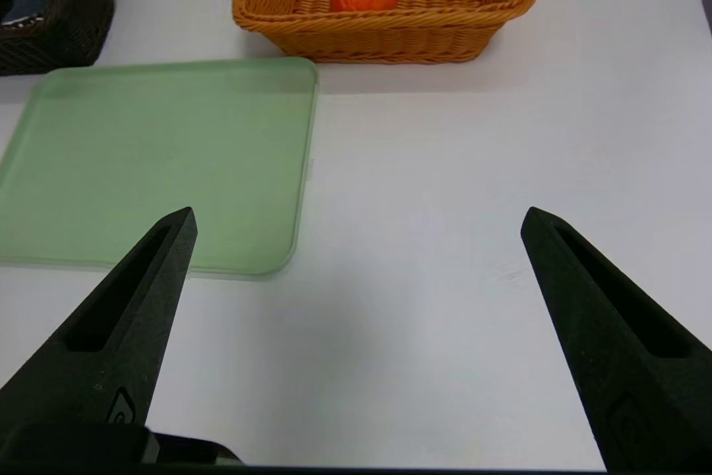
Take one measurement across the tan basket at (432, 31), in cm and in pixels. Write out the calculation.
True span ≈ 23.3 cm
Edge pixels: (254, 31), (496, 31)
Apparent span = 496 - 254 = 242 px
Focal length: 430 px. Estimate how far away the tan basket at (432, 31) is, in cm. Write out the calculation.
Depth = focal length * true span / apparent span = 430 * 23.3 / 242 = 41.4 cm
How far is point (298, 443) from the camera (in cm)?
34.6
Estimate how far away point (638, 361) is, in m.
0.072
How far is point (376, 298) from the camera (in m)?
0.380
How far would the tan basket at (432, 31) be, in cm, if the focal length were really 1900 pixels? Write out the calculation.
Depth = focal length * true span / apparent span = 1900 * 23.3 / 242 = 182.9 cm
